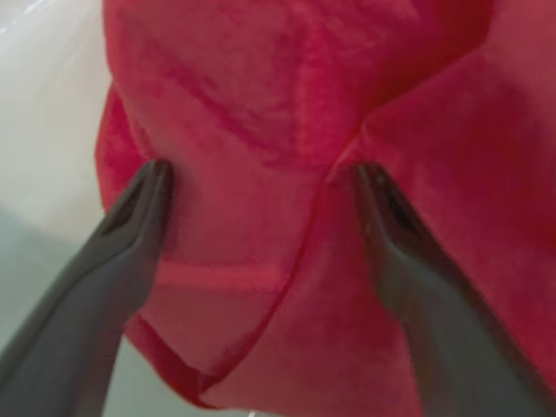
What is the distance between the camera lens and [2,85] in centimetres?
12.3

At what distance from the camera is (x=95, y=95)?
130mm

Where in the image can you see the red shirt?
(494, 64)

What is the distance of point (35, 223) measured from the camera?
0.14 meters

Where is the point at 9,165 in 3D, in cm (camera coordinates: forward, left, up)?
(13.0, 7.9, 1.2)

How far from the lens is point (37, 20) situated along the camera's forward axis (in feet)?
0.39

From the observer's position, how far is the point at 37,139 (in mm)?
130

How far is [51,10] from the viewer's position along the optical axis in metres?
0.12

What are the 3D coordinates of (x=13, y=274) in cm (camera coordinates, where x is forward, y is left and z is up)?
(13.9, 8.1, -2.0)

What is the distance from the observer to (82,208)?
0.452 ft

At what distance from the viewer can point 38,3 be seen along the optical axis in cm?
11.6
